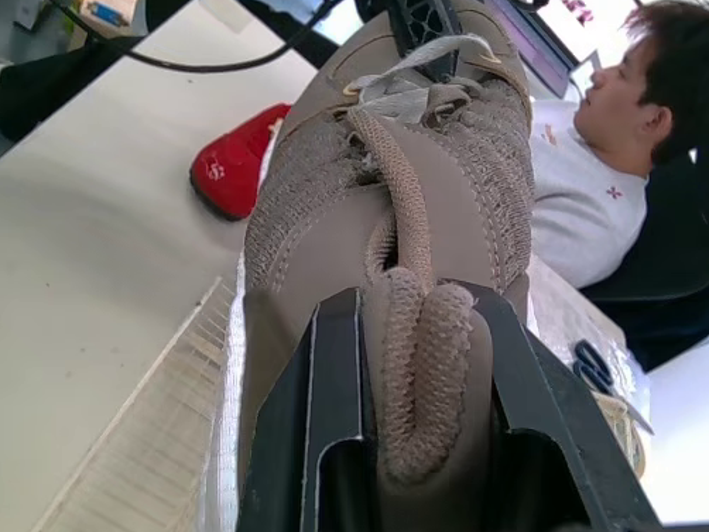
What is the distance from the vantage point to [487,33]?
194 millimetres

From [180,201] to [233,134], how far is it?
0.251 ft

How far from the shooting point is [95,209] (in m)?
0.42

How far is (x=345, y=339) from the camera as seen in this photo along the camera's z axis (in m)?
0.07

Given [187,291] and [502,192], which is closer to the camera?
[502,192]

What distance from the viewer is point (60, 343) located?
353 mm

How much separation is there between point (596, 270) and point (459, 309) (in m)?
0.91

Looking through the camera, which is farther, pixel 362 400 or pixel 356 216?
pixel 356 216

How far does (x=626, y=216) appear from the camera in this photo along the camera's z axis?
91.6cm

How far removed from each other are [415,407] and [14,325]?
35.3cm

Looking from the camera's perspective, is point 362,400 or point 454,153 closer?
point 362,400

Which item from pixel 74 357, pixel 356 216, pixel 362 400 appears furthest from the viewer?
pixel 74 357

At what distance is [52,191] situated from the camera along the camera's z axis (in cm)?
40.3

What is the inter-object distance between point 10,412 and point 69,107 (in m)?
0.25

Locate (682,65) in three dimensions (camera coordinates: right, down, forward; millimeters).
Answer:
(540, -330, 910)

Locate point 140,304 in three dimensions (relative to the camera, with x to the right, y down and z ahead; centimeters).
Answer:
(-15.6, 2.8, 40.2)

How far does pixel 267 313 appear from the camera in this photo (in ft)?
0.35

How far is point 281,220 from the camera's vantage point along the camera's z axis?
123mm

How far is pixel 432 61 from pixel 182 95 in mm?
410

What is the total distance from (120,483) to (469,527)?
33.0cm

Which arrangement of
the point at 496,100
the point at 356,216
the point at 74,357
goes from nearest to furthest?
the point at 356,216 → the point at 496,100 → the point at 74,357

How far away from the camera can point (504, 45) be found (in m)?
0.20

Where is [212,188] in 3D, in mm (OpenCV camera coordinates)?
(-117, -63, 457)
